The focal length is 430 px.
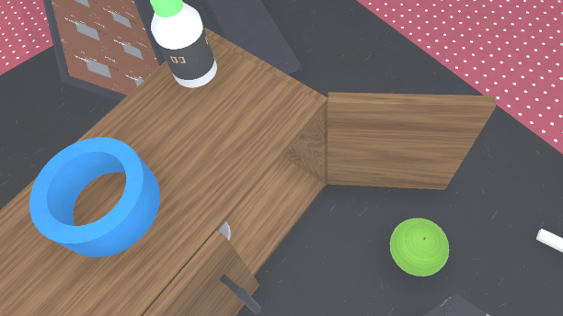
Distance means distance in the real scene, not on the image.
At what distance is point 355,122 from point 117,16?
54.9 cm

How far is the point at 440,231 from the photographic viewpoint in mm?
584

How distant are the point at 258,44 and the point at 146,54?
8.38 inches

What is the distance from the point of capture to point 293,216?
0.67m

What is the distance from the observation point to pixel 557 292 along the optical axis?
0.59 m

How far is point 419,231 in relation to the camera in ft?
1.89

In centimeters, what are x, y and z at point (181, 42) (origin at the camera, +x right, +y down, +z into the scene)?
(-10.4, -12.1, 44.3)

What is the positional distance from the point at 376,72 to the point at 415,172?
24.5 cm

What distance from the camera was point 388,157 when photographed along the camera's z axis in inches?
23.32

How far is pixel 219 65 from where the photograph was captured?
523 millimetres

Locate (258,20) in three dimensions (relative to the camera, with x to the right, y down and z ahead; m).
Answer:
(-0.048, -0.281, 0.860)

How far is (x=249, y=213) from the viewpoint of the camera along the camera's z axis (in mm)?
678

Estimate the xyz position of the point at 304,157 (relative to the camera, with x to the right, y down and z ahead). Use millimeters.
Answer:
(35, -1, 657)

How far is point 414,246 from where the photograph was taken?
1.869ft

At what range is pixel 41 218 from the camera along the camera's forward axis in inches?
15.67
